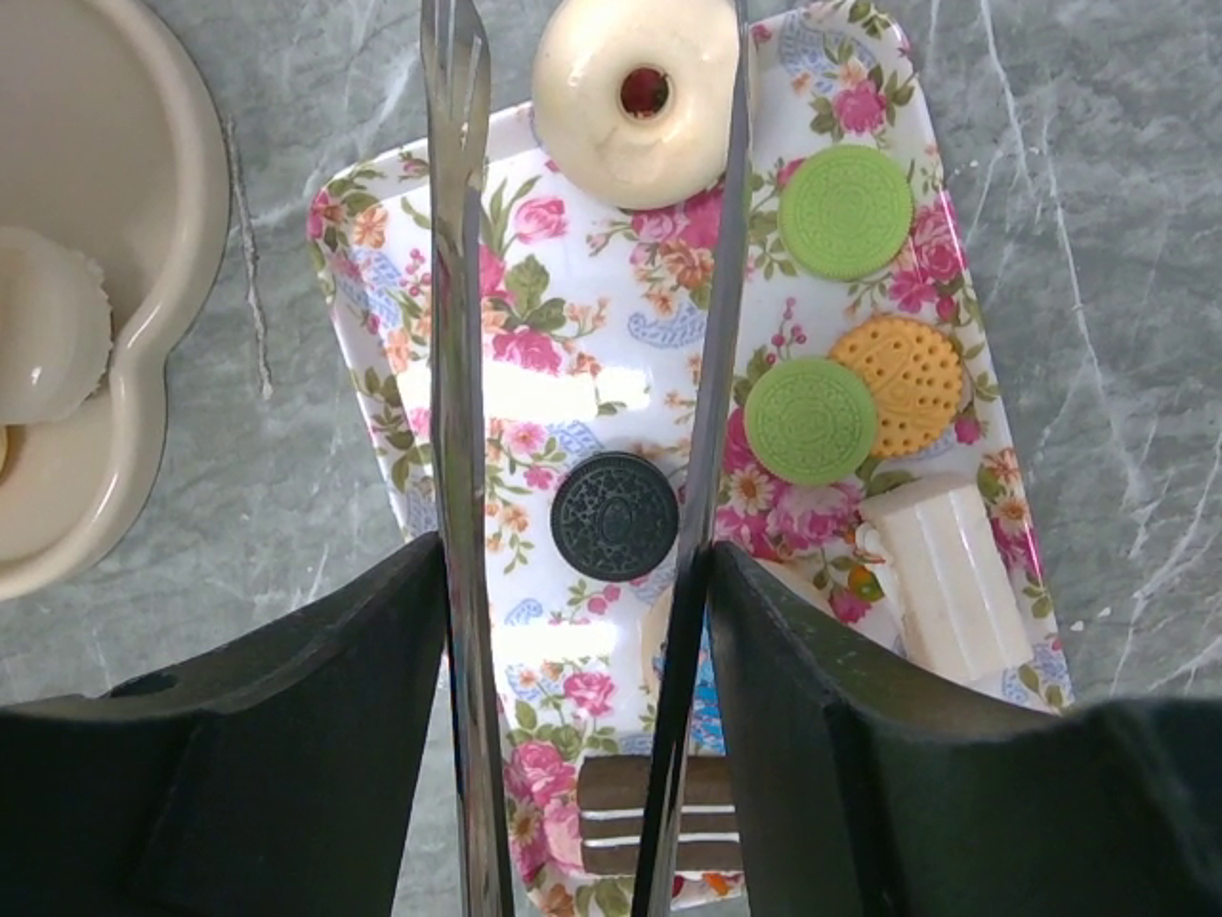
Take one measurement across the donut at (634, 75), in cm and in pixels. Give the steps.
Physical size ≈ 5.9 cm
Edge pixels: (535, 105), (730, 105)
Apparent size = 730 - 535 = 195 px
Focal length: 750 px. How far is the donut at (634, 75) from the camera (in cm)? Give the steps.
Distance = focal length × physical size / apparent size = 750 × 5.9 / 195 = 22.7 cm
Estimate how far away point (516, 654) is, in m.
0.290
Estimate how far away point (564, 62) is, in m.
0.221
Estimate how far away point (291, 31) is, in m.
0.270
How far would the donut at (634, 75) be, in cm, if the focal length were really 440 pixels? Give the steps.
Distance = focal length × physical size / apparent size = 440 × 5.9 / 195 = 13.3 cm
